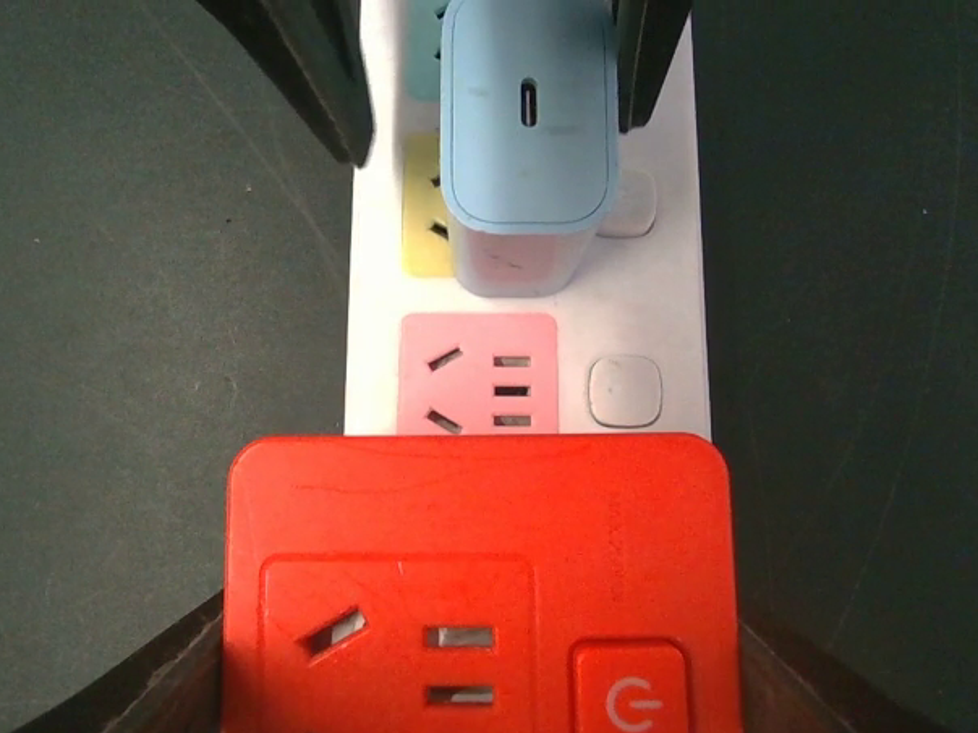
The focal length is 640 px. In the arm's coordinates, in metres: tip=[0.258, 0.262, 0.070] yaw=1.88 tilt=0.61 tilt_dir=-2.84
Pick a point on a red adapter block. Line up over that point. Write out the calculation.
Red adapter block: pixel (484, 609)
Spot straight below the gripper: (478, 610)
Offset right in the picture ≈ 0.000 m
Offset up in the picture ≈ 0.004 m
Picture right, in the arm's axes = (cos(yaw), sin(yaw)) = (cos(1.88), sin(1.88)) = (-0.304, 0.953)
Picture up, in the arm's axes = (-sin(yaw), cos(yaw)) = (-0.953, -0.304)
Move = offset right * picture right + offset up * picture up = 0.000 * (-0.304, 0.953) + 0.004 * (-0.953, -0.304) = (-0.004, -0.001) m
Goal = tip + move = (0.258, 0.262) + (-0.004, -0.001) = (0.254, 0.261) m
Length of the move = sqrt((-0.004)^2 + (-0.001)^2) = 0.004 m
Lined up before moving (within 0.02 m)? 0.004 < 0.02, so yes
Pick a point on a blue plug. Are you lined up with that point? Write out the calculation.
Blue plug: pixel (527, 138)
Spot straight below the gripper: (478, 610)
Offset right in the picture ≈ 0.009 m
Offset up in the picture ≈ 0.070 m
Picture right, in the arm's axes = (cos(yaw), sin(yaw)) = (cos(1.88), sin(1.88)) = (-0.304, 0.953)
Picture up, in the arm's axes = (-sin(yaw), cos(yaw)) = (-0.953, -0.304)
Move = offset right * picture right + offset up * picture up = 0.009 * (-0.304, 0.953) + 0.070 * (-0.953, -0.304) = (-0.069, -0.013) m
Goal = tip + move = (0.258, 0.262) + (-0.069, -0.013) = (0.189, 0.249) m
Length of the move = sqrt((-0.069)^2 + (-0.013)^2) = 0.070 m
Lined up (within 0.02 m)? 0.070 >= 0.02, so no
